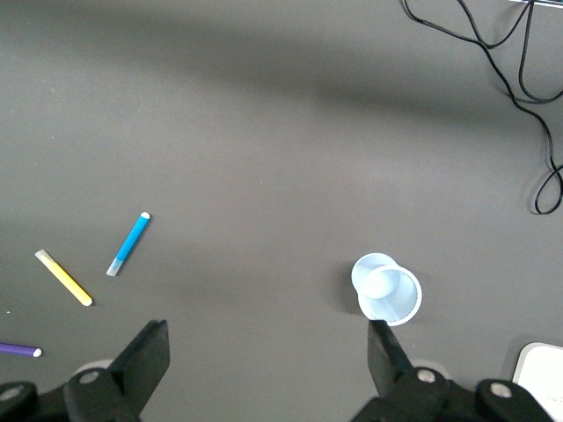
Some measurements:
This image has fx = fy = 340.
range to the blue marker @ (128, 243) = 59cm
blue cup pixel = (387, 291)
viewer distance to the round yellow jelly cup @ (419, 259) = can't see any round yellow jelly cup
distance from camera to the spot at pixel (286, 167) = 57cm
